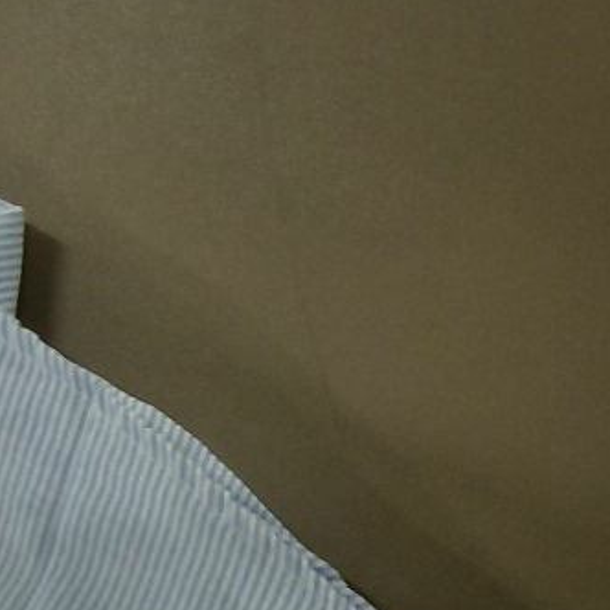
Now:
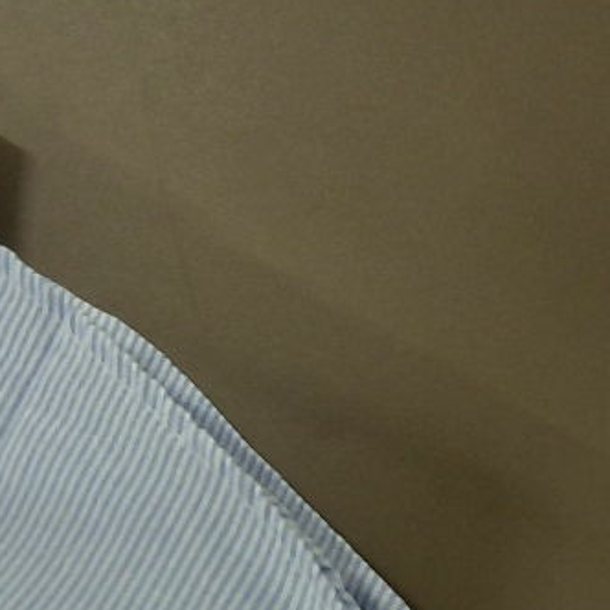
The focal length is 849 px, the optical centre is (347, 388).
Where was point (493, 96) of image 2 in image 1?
out of view
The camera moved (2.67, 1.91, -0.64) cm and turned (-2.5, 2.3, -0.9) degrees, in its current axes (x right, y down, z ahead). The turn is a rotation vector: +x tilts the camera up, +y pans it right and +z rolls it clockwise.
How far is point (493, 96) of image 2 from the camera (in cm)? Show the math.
In image 1: out of view, so can't triangulate
Depth by eye ≈ 19.5 cm
